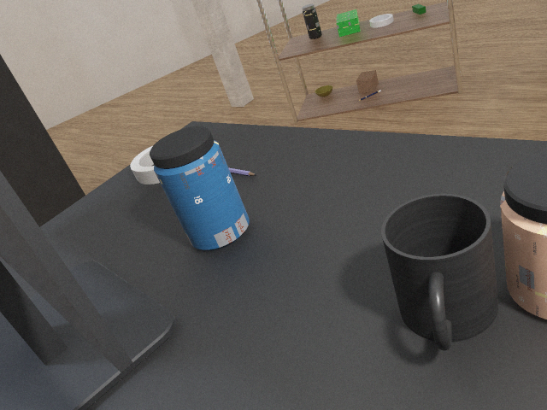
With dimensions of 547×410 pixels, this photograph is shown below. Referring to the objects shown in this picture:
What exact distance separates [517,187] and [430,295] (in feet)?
0.33

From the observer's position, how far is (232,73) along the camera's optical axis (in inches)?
109.15

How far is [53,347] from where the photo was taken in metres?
0.51

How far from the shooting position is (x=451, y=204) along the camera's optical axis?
411 millimetres

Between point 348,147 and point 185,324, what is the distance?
345mm

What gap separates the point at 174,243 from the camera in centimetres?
64.7

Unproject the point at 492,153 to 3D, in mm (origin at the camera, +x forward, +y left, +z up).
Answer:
(595, -261, 62)

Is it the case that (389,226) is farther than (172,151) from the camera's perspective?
No

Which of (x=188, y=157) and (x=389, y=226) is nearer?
(x=389, y=226)

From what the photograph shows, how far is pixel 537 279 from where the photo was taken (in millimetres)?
363

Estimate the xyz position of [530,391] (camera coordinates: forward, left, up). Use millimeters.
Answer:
(344, -177, -129)

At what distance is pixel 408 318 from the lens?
16.16 inches

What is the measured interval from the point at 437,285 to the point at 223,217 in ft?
0.96

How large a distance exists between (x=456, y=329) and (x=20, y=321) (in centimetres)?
39.0

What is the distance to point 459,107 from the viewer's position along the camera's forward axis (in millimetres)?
2098

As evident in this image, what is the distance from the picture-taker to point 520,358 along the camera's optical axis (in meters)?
0.37

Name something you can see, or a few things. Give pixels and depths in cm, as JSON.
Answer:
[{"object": "jar", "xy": [200, 187], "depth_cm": 55.5}, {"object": "mug", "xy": [455, 272], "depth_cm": 35.7}]
